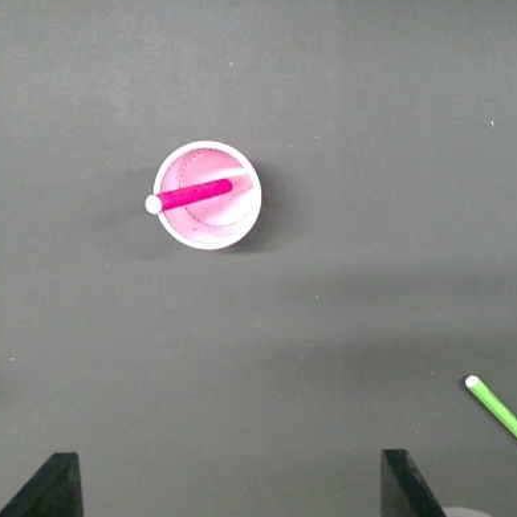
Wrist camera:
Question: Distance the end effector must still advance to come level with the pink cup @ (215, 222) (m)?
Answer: 0.371 m or so.

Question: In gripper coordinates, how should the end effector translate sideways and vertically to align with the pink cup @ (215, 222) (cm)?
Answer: Move the gripper 4.1 cm left and 10.0 cm up.

